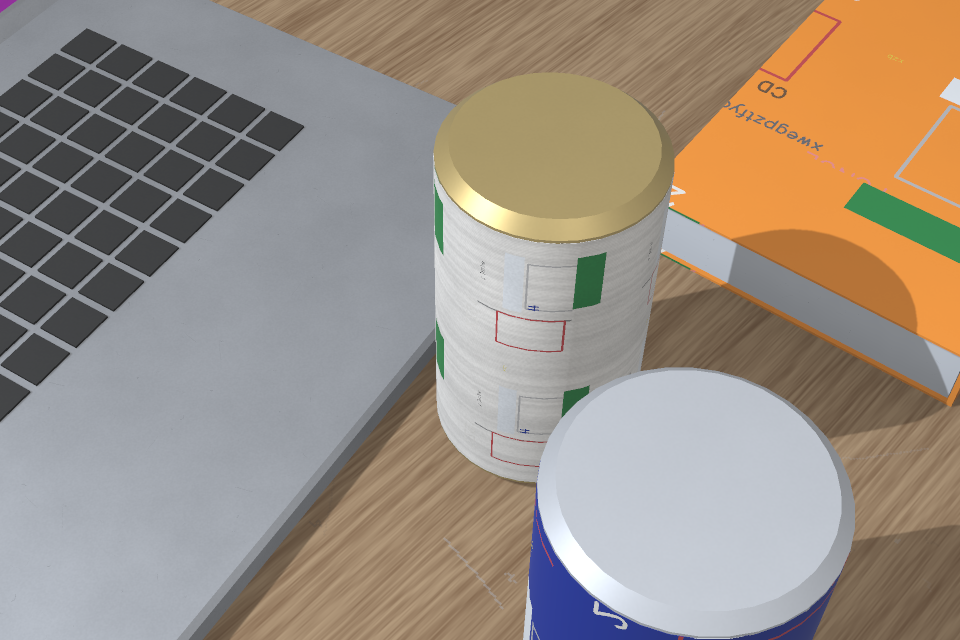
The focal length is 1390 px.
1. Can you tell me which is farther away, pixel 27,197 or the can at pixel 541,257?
pixel 27,197
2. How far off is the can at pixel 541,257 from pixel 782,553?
~4.0 in
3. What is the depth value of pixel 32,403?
~17.8 in
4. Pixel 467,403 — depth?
~16.8 in
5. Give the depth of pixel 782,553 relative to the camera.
~12.2 in
